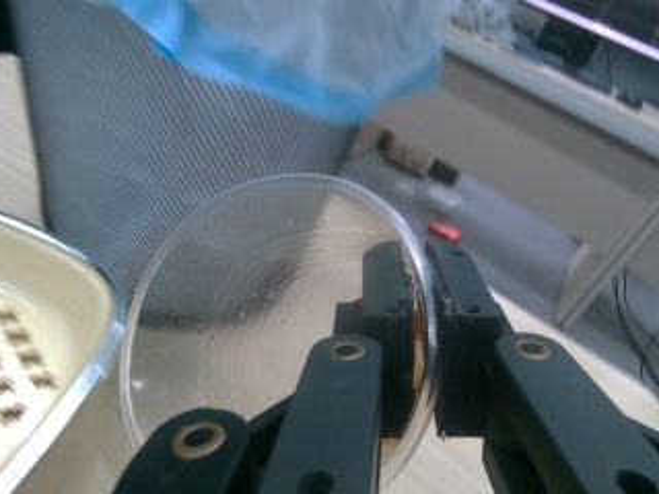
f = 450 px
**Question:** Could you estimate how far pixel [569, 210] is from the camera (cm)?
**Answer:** Close to 140.7 cm.

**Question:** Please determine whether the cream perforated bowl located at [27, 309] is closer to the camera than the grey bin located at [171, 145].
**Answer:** Yes

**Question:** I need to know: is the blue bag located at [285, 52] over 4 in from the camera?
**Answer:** Yes

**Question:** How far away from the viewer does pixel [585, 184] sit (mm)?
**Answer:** 1348 mm from the camera.

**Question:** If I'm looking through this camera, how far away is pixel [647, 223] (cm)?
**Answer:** About 127.5 cm from the camera.

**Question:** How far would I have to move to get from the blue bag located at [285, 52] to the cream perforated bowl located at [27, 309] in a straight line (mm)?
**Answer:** Looks like 139 mm.

